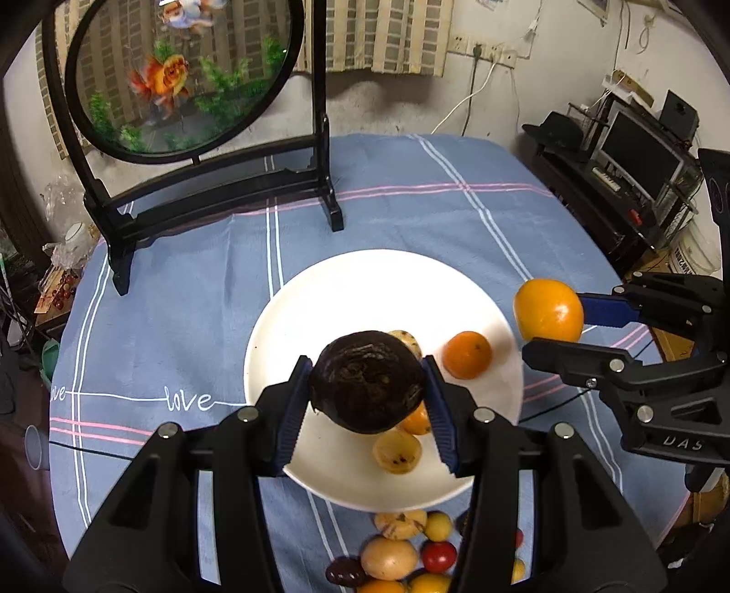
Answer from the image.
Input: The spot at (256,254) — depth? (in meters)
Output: 0.341 meters
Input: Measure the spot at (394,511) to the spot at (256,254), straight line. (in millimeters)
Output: 322 millimeters
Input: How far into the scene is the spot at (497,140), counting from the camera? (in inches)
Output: 41.9 inches
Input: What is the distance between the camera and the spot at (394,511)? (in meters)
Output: 0.159 meters
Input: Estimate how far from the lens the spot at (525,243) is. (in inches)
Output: 14.2 inches
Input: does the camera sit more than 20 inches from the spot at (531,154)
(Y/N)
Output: Y
